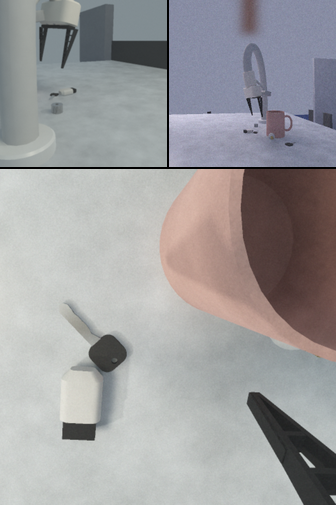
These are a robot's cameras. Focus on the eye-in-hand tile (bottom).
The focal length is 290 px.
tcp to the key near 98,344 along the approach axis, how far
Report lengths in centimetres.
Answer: The key near 98,344 is 7.8 cm ahead.
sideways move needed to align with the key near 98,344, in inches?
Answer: I'd say 0.6 in left.
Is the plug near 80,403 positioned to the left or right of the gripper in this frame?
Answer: The answer is left.
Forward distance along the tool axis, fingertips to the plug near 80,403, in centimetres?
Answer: Roughly 5.8 cm.
